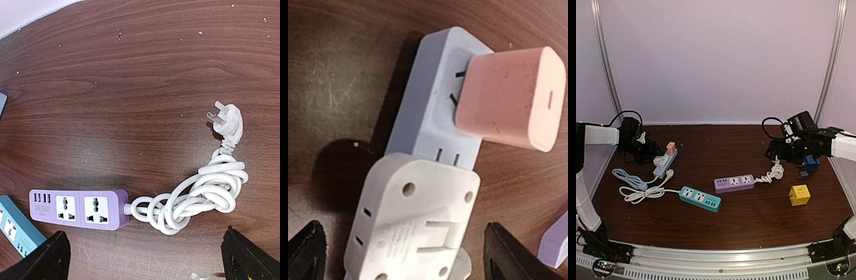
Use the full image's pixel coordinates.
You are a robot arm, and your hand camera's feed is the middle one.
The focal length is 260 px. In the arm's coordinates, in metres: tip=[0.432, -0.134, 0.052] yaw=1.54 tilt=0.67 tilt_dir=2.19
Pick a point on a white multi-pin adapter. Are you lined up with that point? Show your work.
White multi-pin adapter: at (414, 226)
Spot straight below the gripper: (404, 237)
Gap right in the picture ≈ 0.005 m
Gap up in the picture ≈ 0.004 m
Picture right, in the arm's axes = (cos(yaw), sin(yaw)) = (cos(1.54), sin(1.54)) = (0.031, 1.000)
Picture up, in the arm's axes = (-sin(yaw), cos(yaw)) = (-1.000, 0.031)
Move = gap right · picture right + gap up · picture up = 0.005 · (0.031, 1.000) + 0.004 · (-1.000, 0.031) = (-0.004, 0.005) m
New position = tip + move = (0.432, -0.134) + (-0.004, 0.005) = (0.428, -0.129) m
Length of the move = √((-0.004)² + 0.005²) = 0.006 m
Lined up (within 0.02 m)? 0.006 < 0.02, so yes
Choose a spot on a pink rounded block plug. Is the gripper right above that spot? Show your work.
Pink rounded block plug: at (510, 96)
Spot straight below the gripper: (404, 237)
Gap right in the picture ≈ 0.040 m
Gap up in the picture ≈ 0.055 m
Picture right, in the arm's axes = (cos(yaw), sin(yaw)) = (cos(1.54), sin(1.54)) = (0.031, 1.000)
Picture up, in the arm's axes = (-sin(yaw), cos(yaw)) = (-1.000, 0.031)
Move = gap right · picture right + gap up · picture up = 0.040 · (0.031, 1.000) + 0.055 · (-1.000, 0.031) = (-0.054, 0.042) m
New position = tip + move = (0.432, -0.134) + (-0.054, 0.042) = (0.378, -0.092) m
Length of the move = √((-0.054)² + 0.042²) = 0.068 m
Lined up (within 0.02 m)? 0.068 ≥ 0.02, so no
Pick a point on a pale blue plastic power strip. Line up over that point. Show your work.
Pale blue plastic power strip: at (422, 102)
Spot straight below the gripper: (404, 237)
Gap right in the picture ≈ 0.023 m
Gap up in the picture ≈ 0.053 m
Picture right, in the arm's axes = (cos(yaw), sin(yaw)) = (cos(1.54), sin(1.54)) = (0.031, 1.000)
Picture up, in the arm's axes = (-sin(yaw), cos(yaw)) = (-1.000, 0.031)
Move = gap right · picture right + gap up · picture up = 0.023 · (0.031, 1.000) + 0.053 · (-1.000, 0.031) = (-0.052, 0.025) m
New position = tip + move = (0.432, -0.134) + (-0.052, 0.025) = (0.380, -0.109) m
Length of the move = √((-0.052)² + 0.025²) = 0.058 m
Lined up before moving (within 0.02 m)? 0.058 ≥ 0.02, so no
